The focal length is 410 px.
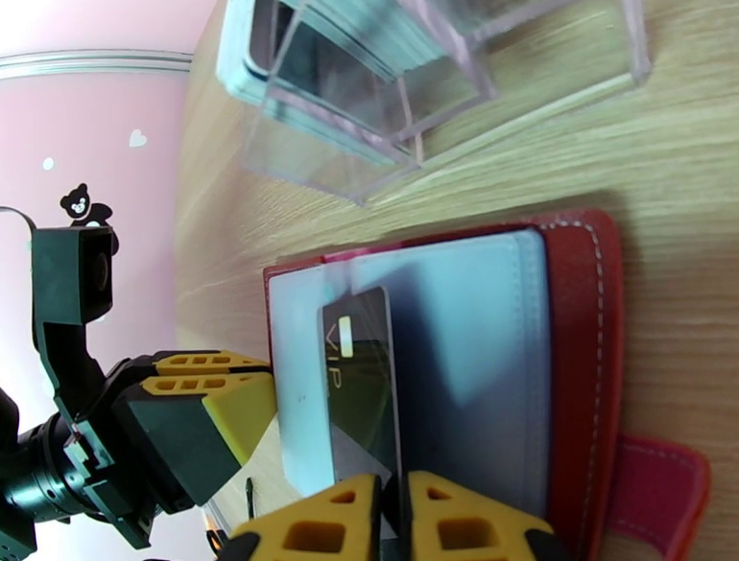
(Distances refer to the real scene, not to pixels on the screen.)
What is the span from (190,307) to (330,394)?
36.4 centimetres

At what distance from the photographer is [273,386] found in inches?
6.89

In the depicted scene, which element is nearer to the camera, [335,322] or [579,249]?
[579,249]

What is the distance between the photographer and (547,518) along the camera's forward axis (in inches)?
2.58

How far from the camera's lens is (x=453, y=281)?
0.281ft

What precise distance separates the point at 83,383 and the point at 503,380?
19.1cm

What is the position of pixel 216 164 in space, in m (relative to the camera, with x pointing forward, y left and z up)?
(0.314, 0.130, 0.098)

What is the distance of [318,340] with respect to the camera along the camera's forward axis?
136 mm

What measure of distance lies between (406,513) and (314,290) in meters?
0.084

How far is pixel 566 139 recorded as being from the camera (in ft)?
0.227

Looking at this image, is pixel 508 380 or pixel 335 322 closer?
pixel 508 380

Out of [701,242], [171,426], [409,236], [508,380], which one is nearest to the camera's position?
[701,242]

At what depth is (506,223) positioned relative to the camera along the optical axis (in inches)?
3.23

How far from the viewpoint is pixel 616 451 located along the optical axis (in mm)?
60

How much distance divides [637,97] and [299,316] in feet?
0.427

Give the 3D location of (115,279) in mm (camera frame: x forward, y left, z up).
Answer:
(566, 421, 4)

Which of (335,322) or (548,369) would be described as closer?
(548,369)

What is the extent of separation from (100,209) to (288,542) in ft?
2.227

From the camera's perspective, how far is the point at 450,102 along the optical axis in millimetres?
94

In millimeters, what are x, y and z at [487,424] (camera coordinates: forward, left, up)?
(77, -24, -30)

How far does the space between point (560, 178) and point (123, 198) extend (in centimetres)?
68.8

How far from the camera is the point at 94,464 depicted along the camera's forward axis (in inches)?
4.97

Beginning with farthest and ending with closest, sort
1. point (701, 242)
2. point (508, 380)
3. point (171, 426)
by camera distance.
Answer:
point (171, 426), point (508, 380), point (701, 242)
